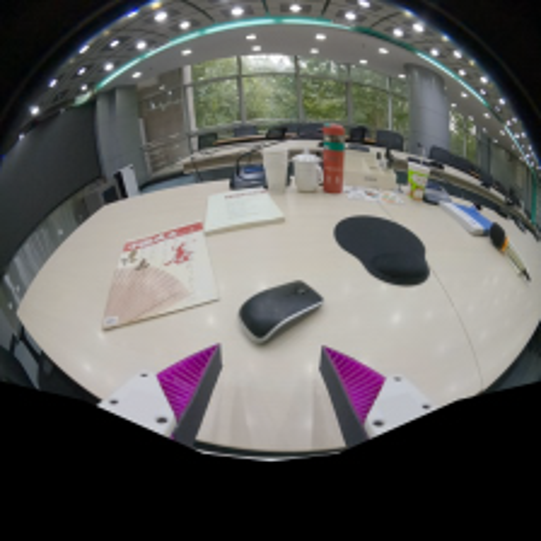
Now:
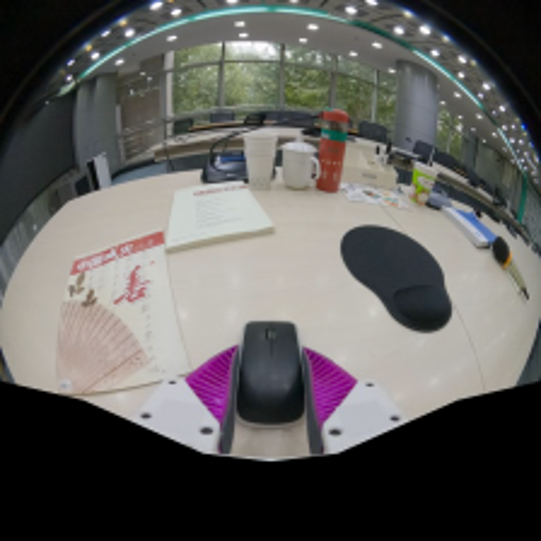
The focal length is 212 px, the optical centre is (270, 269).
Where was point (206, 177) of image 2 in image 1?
[234, 185]
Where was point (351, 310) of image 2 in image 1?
[336, 266]
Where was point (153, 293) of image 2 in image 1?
[195, 258]
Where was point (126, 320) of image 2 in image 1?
[174, 273]
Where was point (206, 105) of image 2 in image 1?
[228, 118]
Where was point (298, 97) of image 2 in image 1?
[317, 109]
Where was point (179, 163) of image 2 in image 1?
[208, 174]
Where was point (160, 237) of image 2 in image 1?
[199, 226]
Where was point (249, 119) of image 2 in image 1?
[271, 133]
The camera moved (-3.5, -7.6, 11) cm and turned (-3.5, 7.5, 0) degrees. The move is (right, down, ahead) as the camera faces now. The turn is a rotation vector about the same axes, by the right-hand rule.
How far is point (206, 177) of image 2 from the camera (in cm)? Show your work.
In image 1: (234, 185)
Lens distortion: too large to triangulate
Depth ≈ 52.3 cm
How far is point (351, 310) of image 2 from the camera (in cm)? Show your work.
In image 1: (336, 266)
Lens distortion: small
Corrected for the turn = (336, 266) rotated by (3.5, -7.5, 0) degrees = (307, 253)
Disparity in y = 253 - 310 = -57 px
Pixels from centre = 253 - 269 = -16 px
Depth = (focal length · move down - pixels from centre · move ahead) / disparity = (212 · (-7.6) - (-16) · 11) / (-57) = (-1611.2 - (-176)) / (-57) = -1435.2 / (-57) = 25.2 cm
